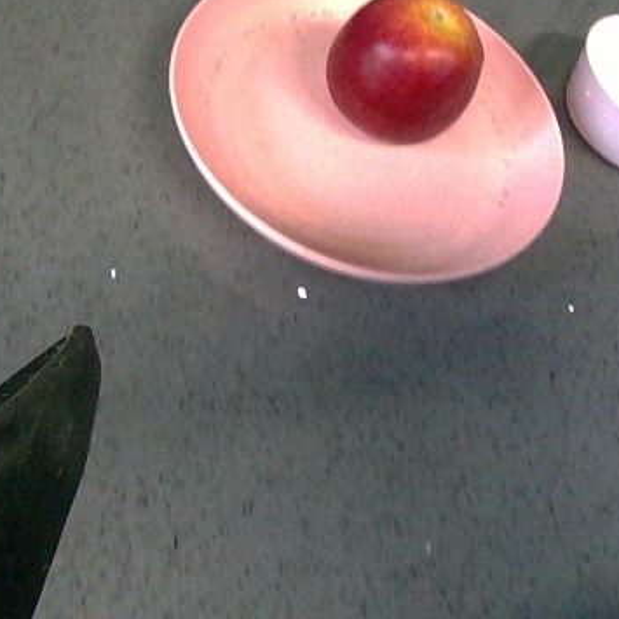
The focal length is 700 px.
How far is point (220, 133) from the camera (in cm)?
35.3
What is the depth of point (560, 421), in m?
0.316
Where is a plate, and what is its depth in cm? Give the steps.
Position in the image: (443, 208)
Endpoints: (185, 22), (543, 225)
Size in pixels = sqrt((543 - 185)^2 + (225 - 22)^2) = 412 px
Actual size: about 21.3 cm
Depth = focal length * actual size / size in pixels = 700 * 21.3 / 412 = 36.2 cm
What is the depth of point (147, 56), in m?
0.376
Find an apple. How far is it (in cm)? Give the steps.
Position in the image: (405, 60)
Endpoints: (351, 120), (463, 8)
Size in pixels = sqrt((463 - 351)^2 + (120 - 8)^2) = 158 px
Actual size: about 8.2 cm
Depth = focal length * actual size / size in pixels = 700 * 8.2 / 158 = 36.3 cm
